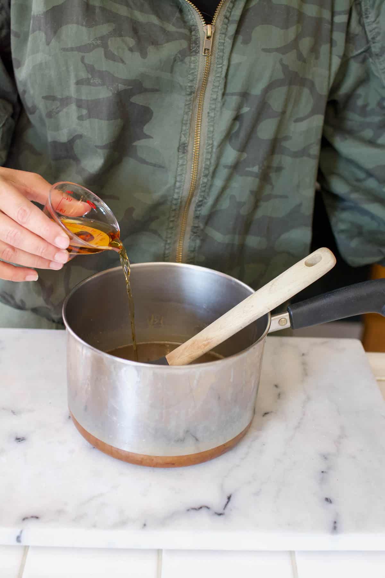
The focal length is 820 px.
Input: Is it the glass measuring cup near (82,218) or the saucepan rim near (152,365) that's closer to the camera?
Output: saucepan rim
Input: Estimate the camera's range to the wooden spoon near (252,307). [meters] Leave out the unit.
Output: 0.642
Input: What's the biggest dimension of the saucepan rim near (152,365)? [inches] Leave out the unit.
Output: 6.0
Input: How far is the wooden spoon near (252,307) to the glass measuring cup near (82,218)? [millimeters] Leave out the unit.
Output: 168
